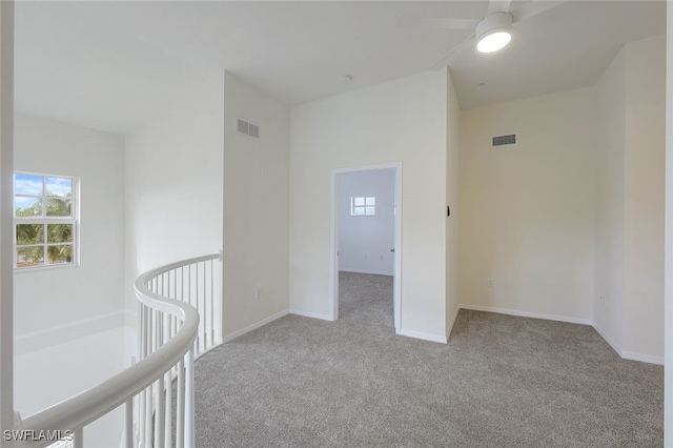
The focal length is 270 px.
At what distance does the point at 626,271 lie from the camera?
105 inches

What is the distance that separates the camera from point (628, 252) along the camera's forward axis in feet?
8.74

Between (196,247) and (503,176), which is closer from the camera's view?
(196,247)

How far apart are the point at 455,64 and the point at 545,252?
283 cm

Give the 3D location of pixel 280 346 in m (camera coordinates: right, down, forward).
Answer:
(-0.62, 1.34, 2.90)

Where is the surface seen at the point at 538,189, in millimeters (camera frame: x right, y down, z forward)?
(2876, -486, 3773)

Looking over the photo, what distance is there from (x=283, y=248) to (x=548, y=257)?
12.4ft

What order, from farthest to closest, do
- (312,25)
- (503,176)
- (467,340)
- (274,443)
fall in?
(503,176) > (467,340) > (312,25) > (274,443)

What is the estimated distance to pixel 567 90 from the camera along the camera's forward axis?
355cm

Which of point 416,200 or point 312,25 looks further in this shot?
point 416,200

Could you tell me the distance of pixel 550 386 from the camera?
2203 millimetres

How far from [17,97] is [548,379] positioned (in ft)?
21.8

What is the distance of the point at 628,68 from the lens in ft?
8.67

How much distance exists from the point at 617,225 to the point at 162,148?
226 inches

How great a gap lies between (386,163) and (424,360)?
7.38 ft

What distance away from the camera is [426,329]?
3090mm

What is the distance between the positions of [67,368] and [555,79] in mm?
7885

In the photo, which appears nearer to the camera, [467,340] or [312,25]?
[312,25]

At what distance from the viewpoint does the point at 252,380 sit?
7.57 feet

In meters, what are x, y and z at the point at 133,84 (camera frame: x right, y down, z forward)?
(-2.64, -1.81, 3.44)

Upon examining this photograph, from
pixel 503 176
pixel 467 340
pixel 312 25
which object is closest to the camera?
pixel 312 25

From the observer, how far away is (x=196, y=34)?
251 cm

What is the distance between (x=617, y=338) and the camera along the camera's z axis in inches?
109
